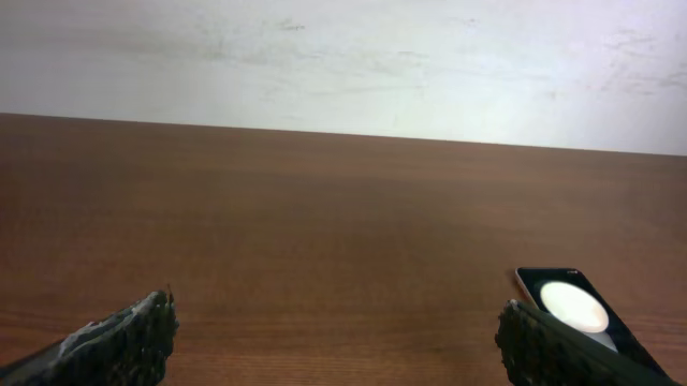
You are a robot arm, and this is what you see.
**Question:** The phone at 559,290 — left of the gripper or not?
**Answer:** no

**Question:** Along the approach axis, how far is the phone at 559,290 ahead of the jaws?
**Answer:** Approx. 18.9cm.

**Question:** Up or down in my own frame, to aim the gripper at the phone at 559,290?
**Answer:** Down.

